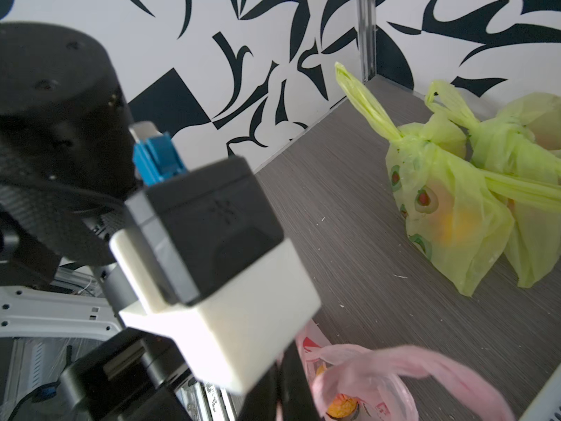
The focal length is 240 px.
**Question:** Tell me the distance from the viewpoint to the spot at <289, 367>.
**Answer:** The camera is 7.8 centimetres from the spot at <289, 367>.

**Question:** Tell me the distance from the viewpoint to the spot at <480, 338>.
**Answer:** The camera is 33.9 centimetres from the spot at <480, 338>.

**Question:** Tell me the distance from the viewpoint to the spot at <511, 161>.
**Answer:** The camera is 29.3 centimetres from the spot at <511, 161>.

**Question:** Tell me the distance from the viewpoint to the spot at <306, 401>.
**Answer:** The camera is 6.5 centimetres from the spot at <306, 401>.

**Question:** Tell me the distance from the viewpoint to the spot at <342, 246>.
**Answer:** The camera is 48.4 centimetres from the spot at <342, 246>.

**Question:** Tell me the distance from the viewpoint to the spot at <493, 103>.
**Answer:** The camera is 47.0 centimetres from the spot at <493, 103>.

